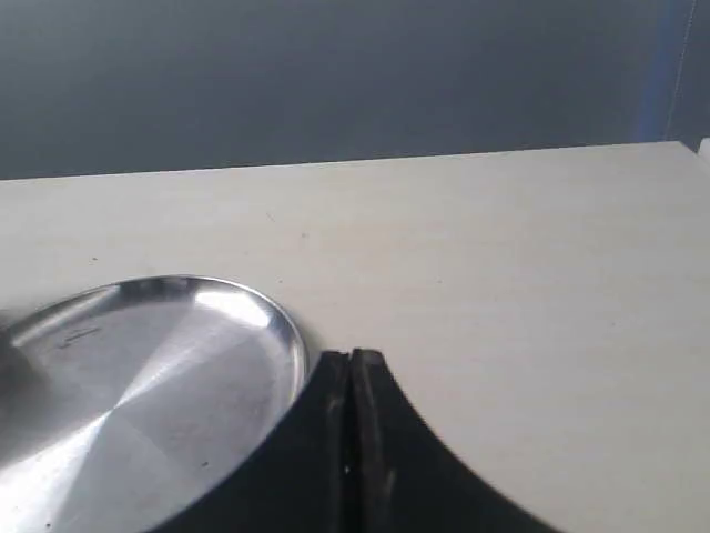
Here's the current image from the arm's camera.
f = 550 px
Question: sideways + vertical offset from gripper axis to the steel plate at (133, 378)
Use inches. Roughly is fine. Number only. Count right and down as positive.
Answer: (-6, 6)

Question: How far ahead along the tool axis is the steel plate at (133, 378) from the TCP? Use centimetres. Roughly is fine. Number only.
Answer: 22

